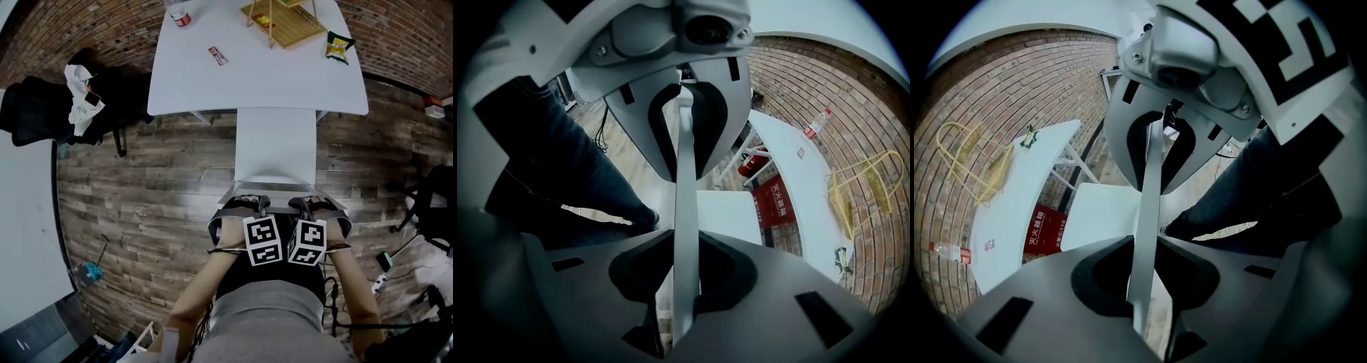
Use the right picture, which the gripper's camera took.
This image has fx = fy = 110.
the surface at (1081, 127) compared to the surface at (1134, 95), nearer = surface at (1134, 95)
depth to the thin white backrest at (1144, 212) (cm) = 7.7
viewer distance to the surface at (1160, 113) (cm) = 8.7
